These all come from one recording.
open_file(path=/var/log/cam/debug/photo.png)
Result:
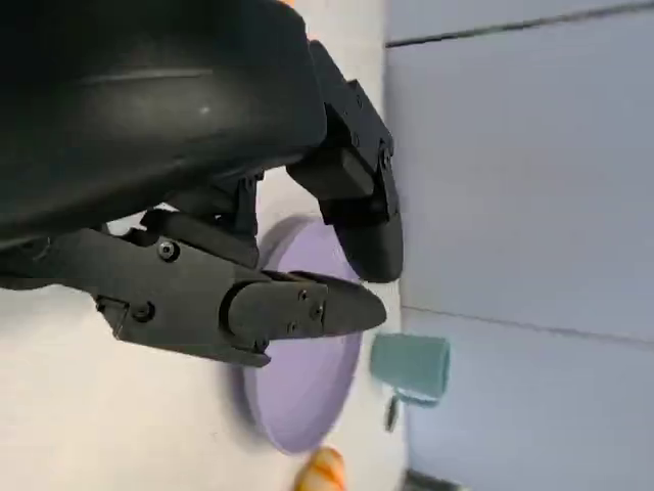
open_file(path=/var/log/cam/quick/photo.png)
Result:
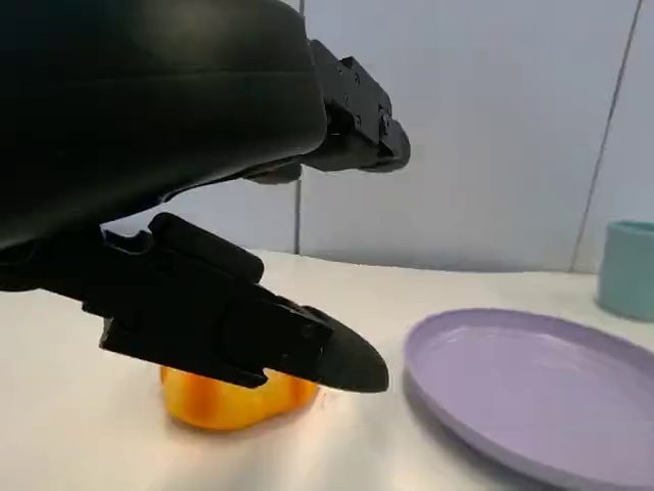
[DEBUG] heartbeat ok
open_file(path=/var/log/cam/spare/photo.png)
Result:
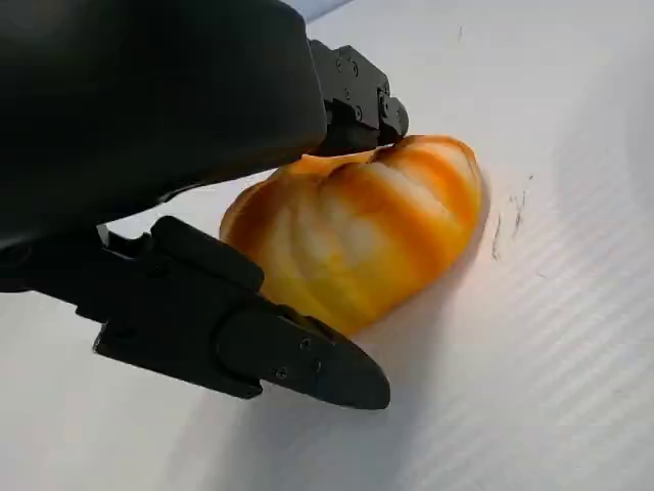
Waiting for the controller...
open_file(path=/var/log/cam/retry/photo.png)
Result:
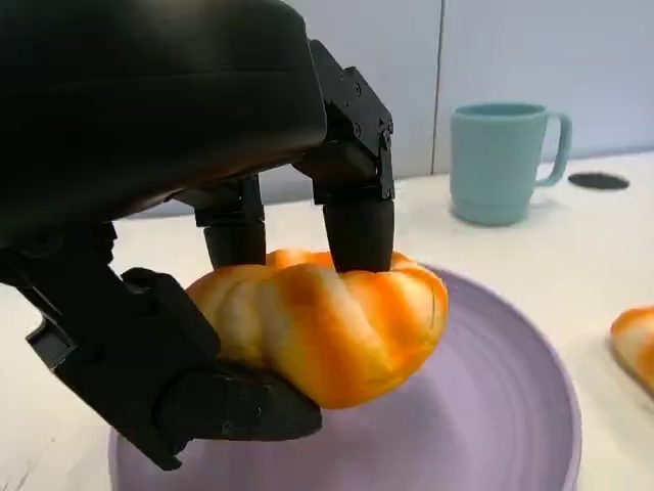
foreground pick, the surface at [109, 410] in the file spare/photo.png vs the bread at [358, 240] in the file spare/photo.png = The bread at [358, 240] in the file spare/photo.png.
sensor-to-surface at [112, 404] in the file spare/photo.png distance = 7.7 inches.
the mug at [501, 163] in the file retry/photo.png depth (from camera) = 12.8 inches.
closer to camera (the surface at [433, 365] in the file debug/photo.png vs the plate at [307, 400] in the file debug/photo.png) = The plate at [307, 400] in the file debug/photo.png.
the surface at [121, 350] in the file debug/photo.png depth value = 7.7 inches.
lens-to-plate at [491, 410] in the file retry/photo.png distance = 7.2 inches.
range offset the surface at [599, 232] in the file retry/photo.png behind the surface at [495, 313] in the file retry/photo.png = 4.5 inches.
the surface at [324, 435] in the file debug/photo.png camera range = 14.3 inches.
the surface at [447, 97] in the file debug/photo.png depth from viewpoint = 20.2 inches.
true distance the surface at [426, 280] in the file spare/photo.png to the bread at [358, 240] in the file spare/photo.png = 1.1 inches.
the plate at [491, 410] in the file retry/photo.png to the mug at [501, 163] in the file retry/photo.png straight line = 8.3 inches.
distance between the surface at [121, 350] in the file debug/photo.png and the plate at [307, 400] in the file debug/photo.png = 8.4 inches.
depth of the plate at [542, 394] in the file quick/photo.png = 11.3 inches.
